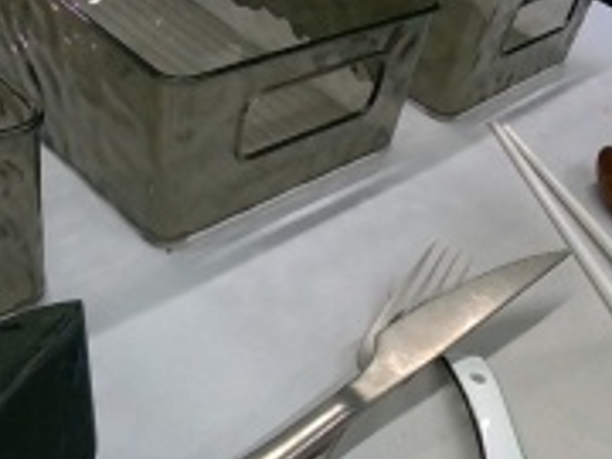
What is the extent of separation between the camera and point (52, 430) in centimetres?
7.8

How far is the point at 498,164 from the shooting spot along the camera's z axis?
0.392 metres

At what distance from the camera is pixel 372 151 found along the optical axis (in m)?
0.367

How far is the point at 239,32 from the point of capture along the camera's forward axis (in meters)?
0.433

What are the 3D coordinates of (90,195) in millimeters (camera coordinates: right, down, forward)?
(-90, -14, 312)

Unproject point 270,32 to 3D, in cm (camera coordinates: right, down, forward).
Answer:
(-1.9, -10.7, 41.2)

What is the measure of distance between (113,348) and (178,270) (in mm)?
46

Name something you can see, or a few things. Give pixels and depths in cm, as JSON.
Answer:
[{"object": "knife", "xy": [341, 399], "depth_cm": 24.2}]

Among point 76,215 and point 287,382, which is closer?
point 287,382

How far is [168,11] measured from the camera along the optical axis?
44.5 centimetres

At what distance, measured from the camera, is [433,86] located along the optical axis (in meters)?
0.412

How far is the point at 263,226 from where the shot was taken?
1.049 feet

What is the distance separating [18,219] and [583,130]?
32.8cm

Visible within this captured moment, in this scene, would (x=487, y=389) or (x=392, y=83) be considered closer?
(x=487, y=389)

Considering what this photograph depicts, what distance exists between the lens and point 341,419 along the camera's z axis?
239 mm

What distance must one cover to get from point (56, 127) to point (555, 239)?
0.232m

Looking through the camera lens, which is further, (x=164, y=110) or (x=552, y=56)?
(x=552, y=56)

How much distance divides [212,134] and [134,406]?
0.104 m
